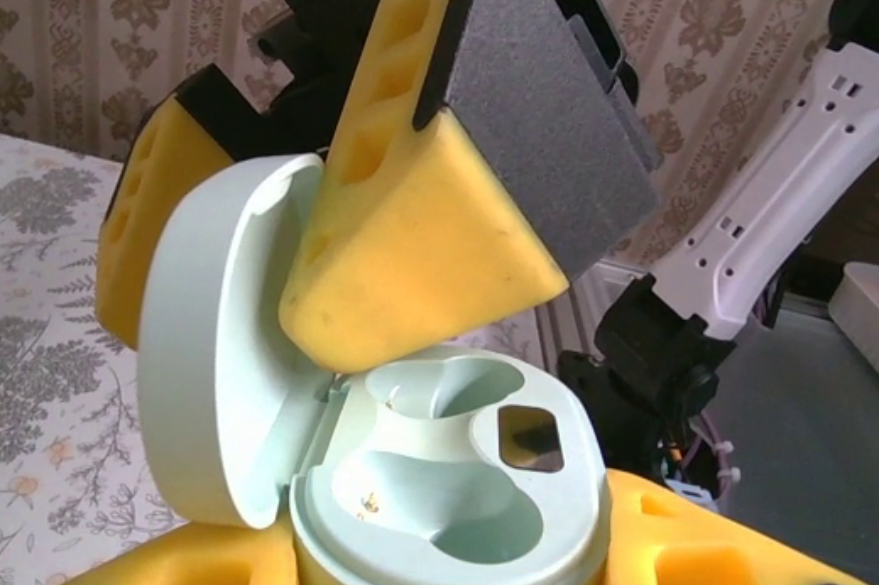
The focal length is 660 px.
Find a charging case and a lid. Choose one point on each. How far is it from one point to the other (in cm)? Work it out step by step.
Charging case: pixel (436, 477), depth ~ 7.6 cm
Lid: pixel (222, 369), depth ~ 7.0 cm
Difference across the image ~ 2.6 cm
Depth difference = 7.6 - 7.0 = 0.6 cm
Straight-line distance = sqrt(difference across the image**2 + depth difference**2) = sqrt(2.6**2 + 0.6**2) = 2.7 cm
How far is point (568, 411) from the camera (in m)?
0.084
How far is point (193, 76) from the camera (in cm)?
17.9
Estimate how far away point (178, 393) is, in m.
0.067
